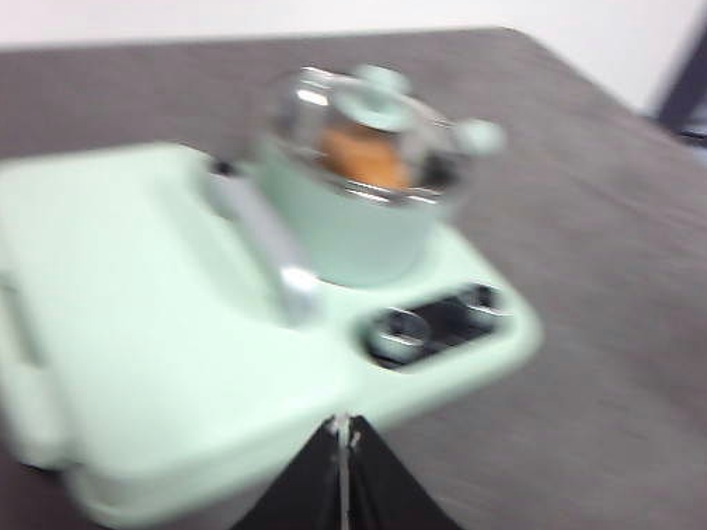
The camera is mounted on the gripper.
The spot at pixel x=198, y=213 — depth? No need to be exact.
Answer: about 17 in
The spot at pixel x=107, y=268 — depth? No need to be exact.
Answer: about 15 in
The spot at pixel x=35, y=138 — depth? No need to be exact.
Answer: about 23 in
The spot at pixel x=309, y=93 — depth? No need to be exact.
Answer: about 20 in
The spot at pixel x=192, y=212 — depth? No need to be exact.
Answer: about 17 in
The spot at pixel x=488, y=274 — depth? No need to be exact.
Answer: about 21 in
